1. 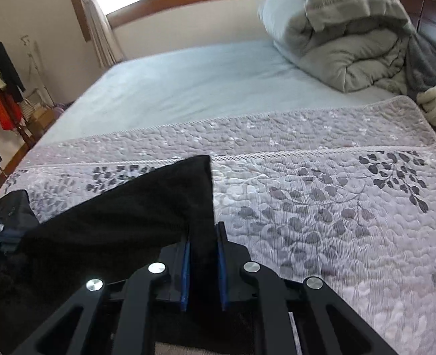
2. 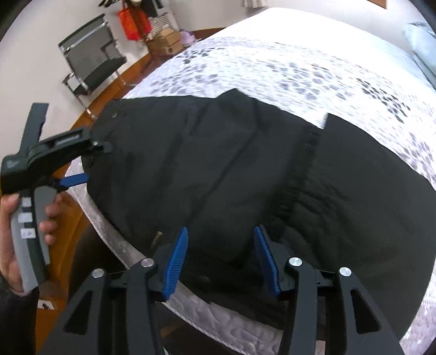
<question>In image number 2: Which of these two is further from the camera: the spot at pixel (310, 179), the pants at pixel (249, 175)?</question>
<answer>The pants at pixel (249, 175)</answer>
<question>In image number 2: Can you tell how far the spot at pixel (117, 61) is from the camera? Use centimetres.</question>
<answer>Approximately 110.2 centimetres</answer>
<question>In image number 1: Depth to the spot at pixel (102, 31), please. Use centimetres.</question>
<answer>Approximately 136.3 centimetres</answer>
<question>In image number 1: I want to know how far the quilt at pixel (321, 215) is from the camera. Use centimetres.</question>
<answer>Approximately 24.9 centimetres</answer>
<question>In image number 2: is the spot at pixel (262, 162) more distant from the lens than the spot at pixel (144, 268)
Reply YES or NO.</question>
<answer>YES</answer>
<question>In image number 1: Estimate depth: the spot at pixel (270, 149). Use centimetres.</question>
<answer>Approximately 36.1 centimetres</answer>
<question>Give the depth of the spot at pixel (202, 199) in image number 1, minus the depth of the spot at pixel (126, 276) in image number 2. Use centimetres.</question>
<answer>5.8 centimetres</answer>
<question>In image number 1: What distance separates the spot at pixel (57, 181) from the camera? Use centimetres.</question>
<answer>Approximately 42.1 centimetres</answer>
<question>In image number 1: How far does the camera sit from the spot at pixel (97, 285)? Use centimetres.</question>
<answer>Approximately 5.9 centimetres</answer>
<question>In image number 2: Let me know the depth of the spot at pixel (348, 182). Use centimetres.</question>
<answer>Approximately 13.2 centimetres</answer>
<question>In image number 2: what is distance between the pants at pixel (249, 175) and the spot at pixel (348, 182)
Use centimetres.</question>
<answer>Approximately 10.1 centimetres</answer>
